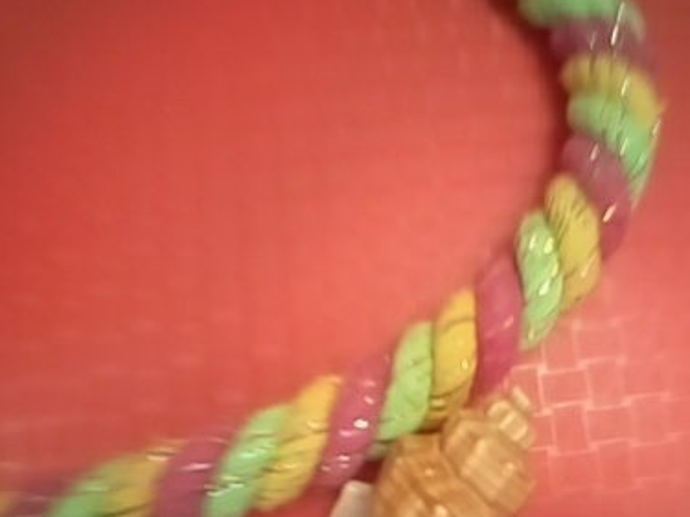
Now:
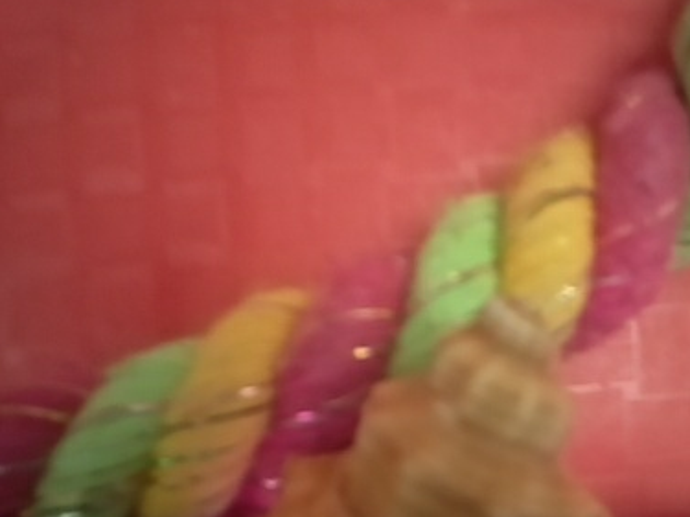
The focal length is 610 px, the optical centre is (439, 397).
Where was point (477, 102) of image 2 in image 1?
[415, 267]
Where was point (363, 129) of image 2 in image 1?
[355, 285]
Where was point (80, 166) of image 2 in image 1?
[208, 310]
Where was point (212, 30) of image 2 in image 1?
[276, 238]
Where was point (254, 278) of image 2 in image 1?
[300, 364]
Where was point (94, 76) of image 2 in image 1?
[215, 263]
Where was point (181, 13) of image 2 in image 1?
[259, 230]
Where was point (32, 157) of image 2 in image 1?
[182, 305]
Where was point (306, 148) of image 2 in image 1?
[326, 296]
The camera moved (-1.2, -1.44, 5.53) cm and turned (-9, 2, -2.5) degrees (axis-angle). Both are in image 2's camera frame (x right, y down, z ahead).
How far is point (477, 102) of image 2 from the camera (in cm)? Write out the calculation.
In image 1: (415, 267)
Lens distortion: small
With the camera's turn undone = (415, 267) rotated by (9, -2, 2.5) degrees = (400, 161)
Parallax in x = 400 - 477 = -77 px
Pixels from centre = 400 - 439 = -39 px
Depth = (focal length × move right - pixels from centre × move ahead) / parallax = (610 × (-1.2) - (-39) × 5.53) / (-77) = (-732 - (-215.67)) / (-77) = -516.33 / (-77) = 6.7 cm
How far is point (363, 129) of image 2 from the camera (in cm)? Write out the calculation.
In image 1: (355, 285)
Lens distortion: small
With the camera's turn undone = (355, 285) rotated by (9, -2, 2.5) degrees = (336, 177)
Parallax in y = 177 - 129 = 48 px
Pixels from centre = 177 - 397 = -220 px
Depth = (focal length × move down - pixels from centre × move ahead) / parallax = (610 × (-1.44) - (-220) × 5.53) / 48 = (-878.4 - (-1216.6)) / 48 = 338.2 / 48 = 7.0 cm
